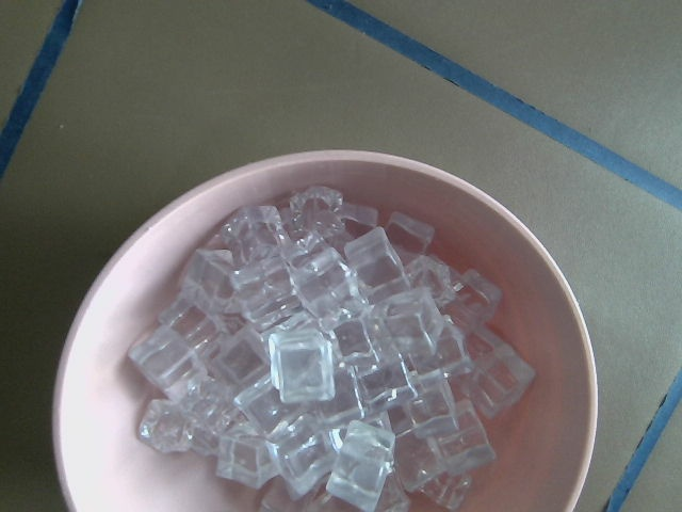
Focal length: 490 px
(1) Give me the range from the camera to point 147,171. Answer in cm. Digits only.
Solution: 26.0
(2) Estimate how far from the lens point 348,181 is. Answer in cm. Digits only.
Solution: 20.2
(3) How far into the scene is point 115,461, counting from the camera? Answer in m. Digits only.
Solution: 0.205
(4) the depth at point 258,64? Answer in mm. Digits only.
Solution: 260
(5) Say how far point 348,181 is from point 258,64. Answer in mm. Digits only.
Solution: 103
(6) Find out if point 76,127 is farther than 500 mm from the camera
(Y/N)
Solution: N
